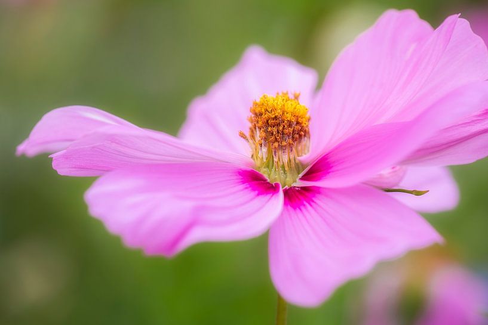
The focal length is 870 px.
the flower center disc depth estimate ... 0.14 metres
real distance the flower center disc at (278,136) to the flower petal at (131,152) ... 0.03 metres
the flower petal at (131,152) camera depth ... 0.12 metres
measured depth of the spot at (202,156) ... 0.12 metres
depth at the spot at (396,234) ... 0.11 metres
